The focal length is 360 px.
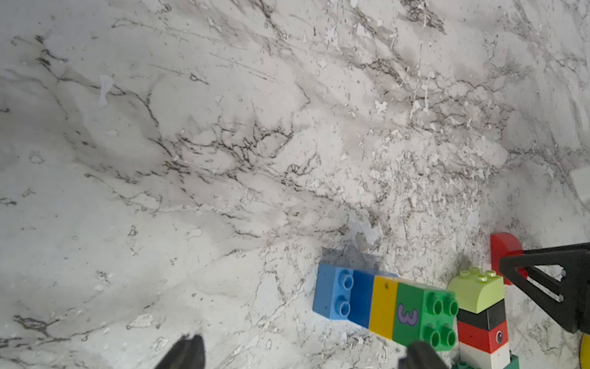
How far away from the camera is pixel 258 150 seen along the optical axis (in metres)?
0.236

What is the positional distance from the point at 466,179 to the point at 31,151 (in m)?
0.362

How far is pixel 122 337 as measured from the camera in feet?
0.637

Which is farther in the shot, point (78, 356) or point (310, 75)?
point (310, 75)

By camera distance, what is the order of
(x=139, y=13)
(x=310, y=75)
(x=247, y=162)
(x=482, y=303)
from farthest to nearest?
(x=482, y=303), (x=310, y=75), (x=247, y=162), (x=139, y=13)

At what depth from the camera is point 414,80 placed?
1.068ft

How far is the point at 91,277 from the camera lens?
18.5 centimetres

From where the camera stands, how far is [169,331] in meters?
0.207

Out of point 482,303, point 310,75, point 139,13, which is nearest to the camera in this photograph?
point 139,13

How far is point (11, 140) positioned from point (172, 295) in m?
0.107

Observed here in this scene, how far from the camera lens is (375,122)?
29.7cm

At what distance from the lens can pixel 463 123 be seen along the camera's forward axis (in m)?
0.370

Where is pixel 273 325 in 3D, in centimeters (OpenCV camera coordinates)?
(-1.4, 8.5, 24.4)

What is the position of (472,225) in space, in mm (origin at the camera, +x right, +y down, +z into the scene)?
(184, 38, 376)

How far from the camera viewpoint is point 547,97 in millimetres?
493

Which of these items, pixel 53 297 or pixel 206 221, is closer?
pixel 53 297

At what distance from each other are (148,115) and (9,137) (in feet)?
0.202

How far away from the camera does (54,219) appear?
175 millimetres

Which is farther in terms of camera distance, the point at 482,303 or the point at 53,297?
the point at 482,303

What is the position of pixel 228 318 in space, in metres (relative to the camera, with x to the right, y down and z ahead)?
(-0.040, 0.075, 0.227)

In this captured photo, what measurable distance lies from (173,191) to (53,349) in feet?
0.285

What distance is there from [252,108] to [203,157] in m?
0.045

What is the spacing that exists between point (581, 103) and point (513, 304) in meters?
0.356
